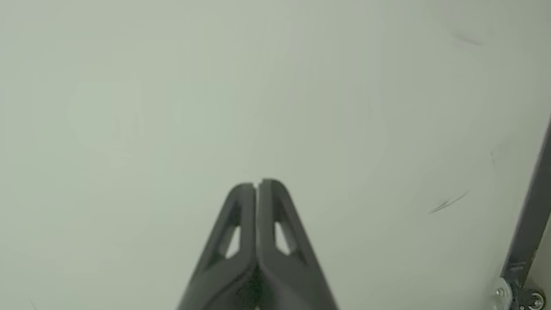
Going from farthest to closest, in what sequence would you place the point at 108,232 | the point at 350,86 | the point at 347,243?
the point at 347,243, the point at 108,232, the point at 350,86

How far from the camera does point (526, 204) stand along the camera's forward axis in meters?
0.756

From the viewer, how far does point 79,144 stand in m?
0.589

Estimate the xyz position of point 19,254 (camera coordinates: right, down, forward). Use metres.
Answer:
(-0.380, 0.147, 0.669)

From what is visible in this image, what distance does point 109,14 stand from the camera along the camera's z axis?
0.507m

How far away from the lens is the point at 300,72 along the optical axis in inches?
22.88

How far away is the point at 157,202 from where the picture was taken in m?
0.656

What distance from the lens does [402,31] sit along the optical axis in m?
0.573

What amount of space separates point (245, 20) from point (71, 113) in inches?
9.33

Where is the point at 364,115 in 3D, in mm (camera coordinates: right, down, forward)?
(114, -51, 628)

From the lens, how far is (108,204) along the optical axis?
2.118ft

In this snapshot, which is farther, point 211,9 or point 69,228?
point 69,228

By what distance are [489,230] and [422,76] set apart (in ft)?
1.032

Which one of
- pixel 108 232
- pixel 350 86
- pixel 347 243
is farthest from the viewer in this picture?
pixel 347 243

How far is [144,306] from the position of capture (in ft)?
2.518

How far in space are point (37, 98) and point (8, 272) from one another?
12.18 inches

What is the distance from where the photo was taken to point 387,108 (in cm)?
62.9

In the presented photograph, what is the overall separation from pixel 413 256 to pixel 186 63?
19.15 inches

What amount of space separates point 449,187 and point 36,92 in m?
0.575

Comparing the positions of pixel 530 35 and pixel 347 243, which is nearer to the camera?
pixel 530 35

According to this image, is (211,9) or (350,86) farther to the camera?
(350,86)

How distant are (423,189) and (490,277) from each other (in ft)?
0.844

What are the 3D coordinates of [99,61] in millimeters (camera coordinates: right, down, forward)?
(-201, -108, 533)
